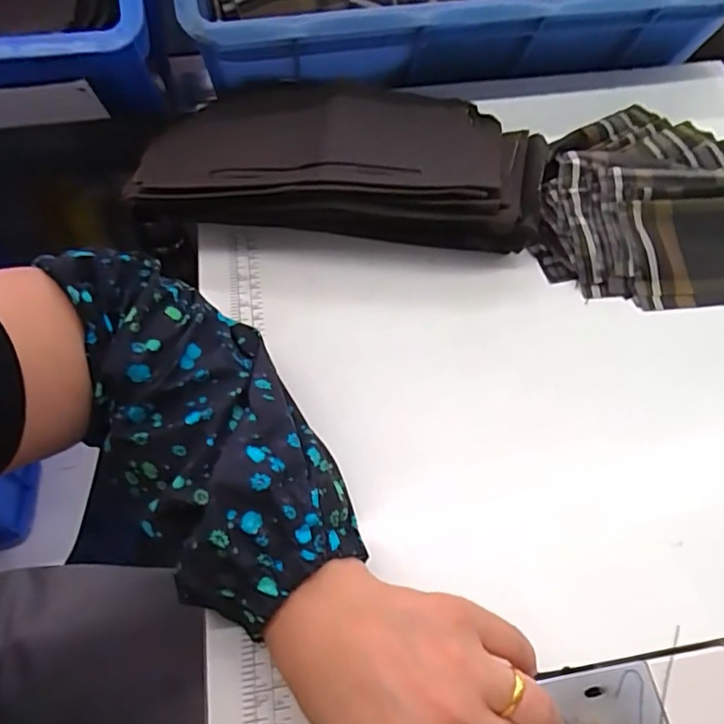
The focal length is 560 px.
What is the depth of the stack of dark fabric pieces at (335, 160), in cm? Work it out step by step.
Opposite edges: (149, 144), (541, 181)
True size ≈ 32.3 cm
Size in pixels = √((541 - 149)² + (181 - 144)²) = 394 px
Distance = focal length × true size / size in pixels = 560 × 32.3 / 394 = 45.9 cm
